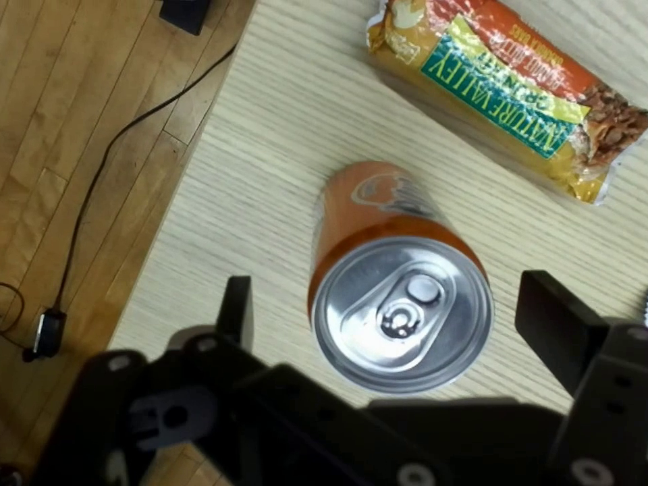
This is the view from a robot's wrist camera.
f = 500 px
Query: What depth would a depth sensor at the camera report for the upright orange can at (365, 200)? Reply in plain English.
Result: 0.177 m from the camera.
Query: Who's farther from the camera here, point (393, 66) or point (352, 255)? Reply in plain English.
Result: Probably point (393, 66).
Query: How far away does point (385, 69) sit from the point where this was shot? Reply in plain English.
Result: Point (385, 69) sits about 0.223 m away.
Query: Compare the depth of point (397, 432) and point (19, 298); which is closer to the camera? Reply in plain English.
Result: Point (397, 432) is closer.
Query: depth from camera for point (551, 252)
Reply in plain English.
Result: 0.252 m.
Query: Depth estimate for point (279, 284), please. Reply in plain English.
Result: 0.258 m from the camera.
